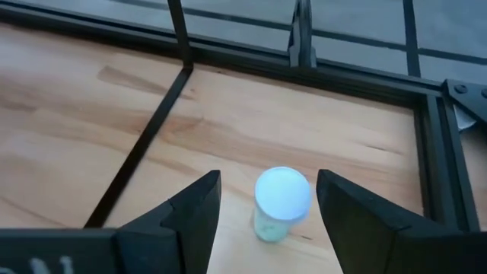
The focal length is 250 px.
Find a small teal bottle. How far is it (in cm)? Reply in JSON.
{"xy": [280, 202], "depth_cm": 11.2}
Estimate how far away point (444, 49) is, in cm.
154.6
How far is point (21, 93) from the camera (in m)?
0.228
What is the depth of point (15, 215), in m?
0.168
